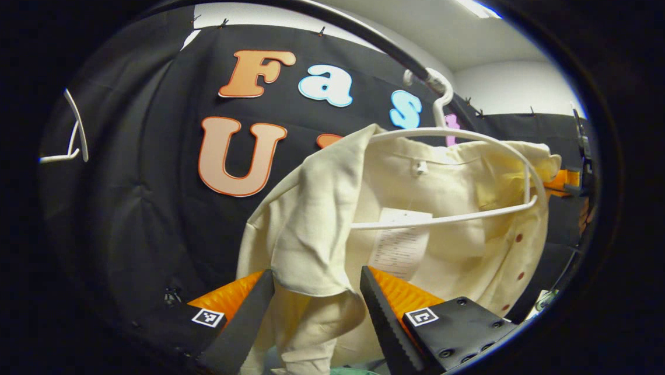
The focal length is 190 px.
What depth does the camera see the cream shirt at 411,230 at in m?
0.151
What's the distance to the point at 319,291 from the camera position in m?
0.104
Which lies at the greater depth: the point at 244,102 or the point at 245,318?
point at 244,102
